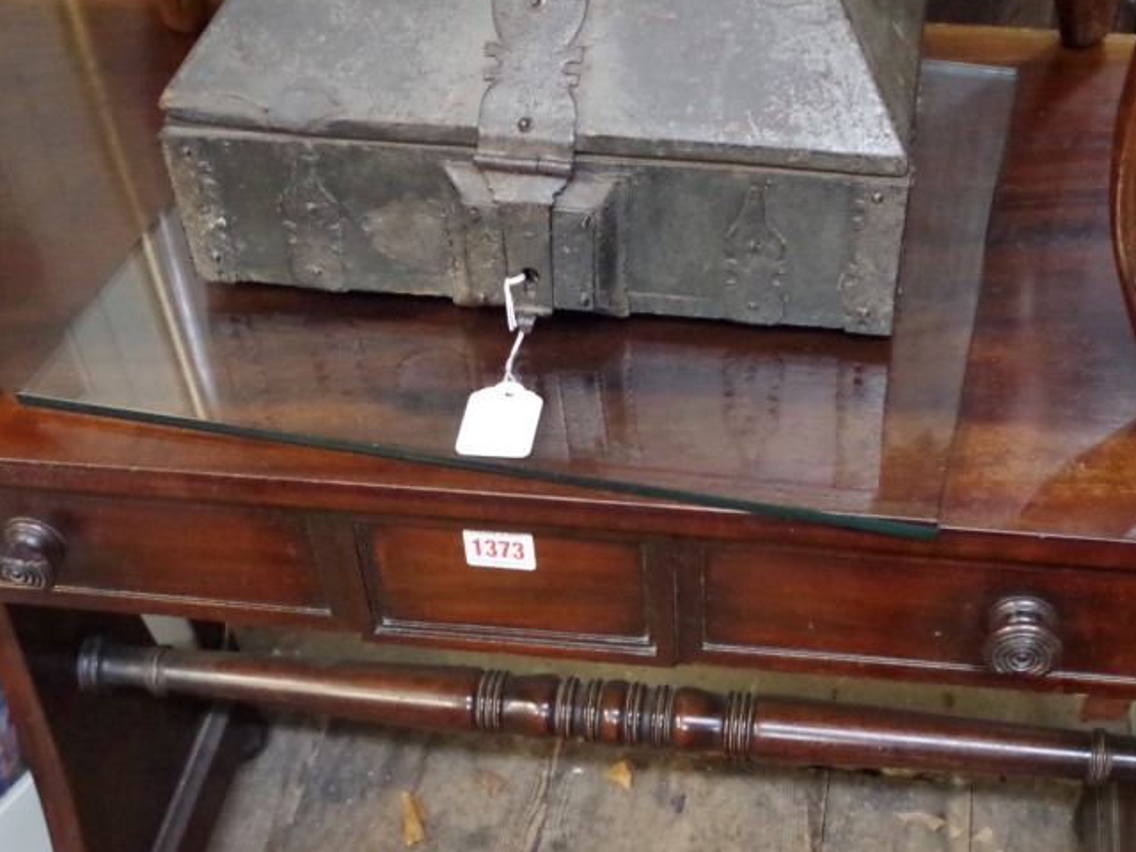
depth of the glass sheet on table at (586, 368)
Give it in cm.
It's 114.0 centimetres away.
Depth estimate for the drawer front at (1035, 623), please. Give it in cm.
109.7 centimetres from the camera.
If you stretched a string from point (661, 641) straight to the glass sheet on table at (586, 368), how long would it be? Give it in cm.
approx 16.3 centimetres
What's the camera depth reading for point (235, 171)? Give it in cm.
The camera is 112.7 centimetres from point (235, 171).
What's the depth of point (661, 641) in this frame? Give it in cm.
Around 117.0 centimetres.
What depth does the camera see point (803, 199) at? Give it in cm.
Roughly 108.9 centimetres.
Range to point (1094, 595)? Give it in cm.
Roughly 109.5 centimetres from the viewpoint.
What distance is there between point (235, 171) and the drawer front at (1035, 623)? Give it in cm.
They're about 51.1 centimetres apart.
